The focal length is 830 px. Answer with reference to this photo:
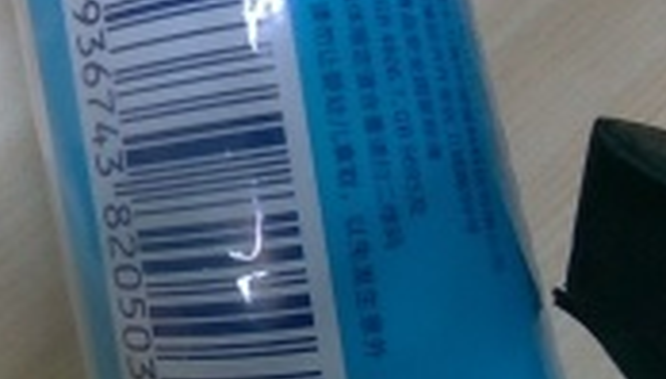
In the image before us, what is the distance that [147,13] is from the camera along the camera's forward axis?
0.085 meters

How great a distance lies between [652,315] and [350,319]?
2.9 centimetres

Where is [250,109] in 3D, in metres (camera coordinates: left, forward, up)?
(0.008, 0.085, 0.008)

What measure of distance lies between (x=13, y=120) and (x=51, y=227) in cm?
1.9

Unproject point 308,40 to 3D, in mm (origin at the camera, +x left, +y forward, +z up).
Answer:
(3, 85, 15)

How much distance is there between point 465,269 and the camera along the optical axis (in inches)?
3.60

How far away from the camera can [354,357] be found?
8.6cm

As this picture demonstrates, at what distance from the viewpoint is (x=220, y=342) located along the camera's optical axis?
86mm

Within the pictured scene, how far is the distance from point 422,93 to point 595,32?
9.5cm

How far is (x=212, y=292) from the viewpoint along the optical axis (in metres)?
0.086

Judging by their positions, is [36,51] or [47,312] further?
[47,312]

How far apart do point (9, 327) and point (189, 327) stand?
54 millimetres

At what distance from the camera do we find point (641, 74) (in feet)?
0.582

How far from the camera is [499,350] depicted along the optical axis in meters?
0.093

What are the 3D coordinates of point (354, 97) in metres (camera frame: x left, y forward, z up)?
(-0.002, 0.087, 0.009)

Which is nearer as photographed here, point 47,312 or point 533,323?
point 533,323

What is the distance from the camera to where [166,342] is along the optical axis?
8.7 cm

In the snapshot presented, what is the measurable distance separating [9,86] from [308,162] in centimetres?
6.7

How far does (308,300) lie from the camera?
85mm
